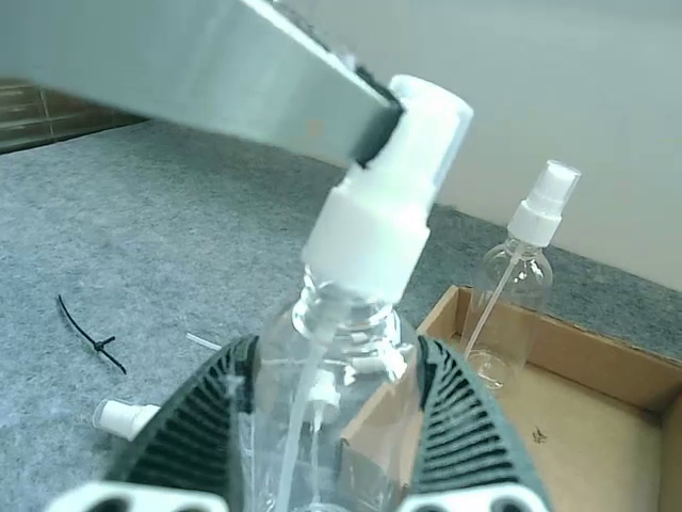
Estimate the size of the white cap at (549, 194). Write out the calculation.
True size ≈ 4.2 cm
Edges: (525, 241), (564, 166)
Size in the image = sqrt((564 - 525)^2 + (241 - 166)^2) = 85 px
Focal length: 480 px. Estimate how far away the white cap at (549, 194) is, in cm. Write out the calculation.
Distance = focal length * true size / size in the image = 480 * 4.2 / 85 = 23.7 cm
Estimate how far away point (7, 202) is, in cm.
47.7
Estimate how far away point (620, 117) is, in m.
0.397
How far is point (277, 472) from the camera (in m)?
0.112
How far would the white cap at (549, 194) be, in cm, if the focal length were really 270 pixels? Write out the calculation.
Distance = focal length * true size / size in the image = 270 * 4.2 / 85 = 13.3 cm
